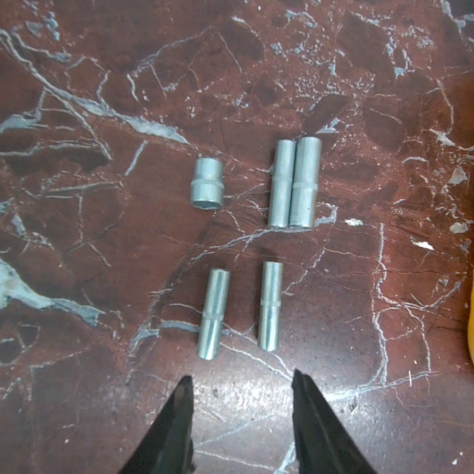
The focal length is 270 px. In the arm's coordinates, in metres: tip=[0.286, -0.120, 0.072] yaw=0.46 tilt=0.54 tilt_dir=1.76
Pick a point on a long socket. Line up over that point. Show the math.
Long socket: pixel (212, 321)
Where the gripper would land: (228, 334)
Gap right in the picture: about -0.010 m
Gap up in the picture: about 0.009 m
Picture right, in the arm's axes = (cos(yaw), sin(yaw)) = (cos(0.46), sin(0.46)) = (0.896, 0.444)
Picture up, in the arm's axes = (-sin(yaw), cos(yaw)) = (-0.444, 0.896)
Move = gap right * picture right + gap up * picture up = -0.010 * (0.896, 0.444) + 0.009 * (-0.444, 0.896) = (-0.013, 0.004) m
New position = tip + move = (0.286, -0.120) + (-0.013, 0.004) = (0.273, -0.116) m
Distance to move = sqrt((-0.013)^2 + 0.004^2) = 0.014 m
Lined up before the move (within 0.02 m)? 0.014 < 0.02, so yes
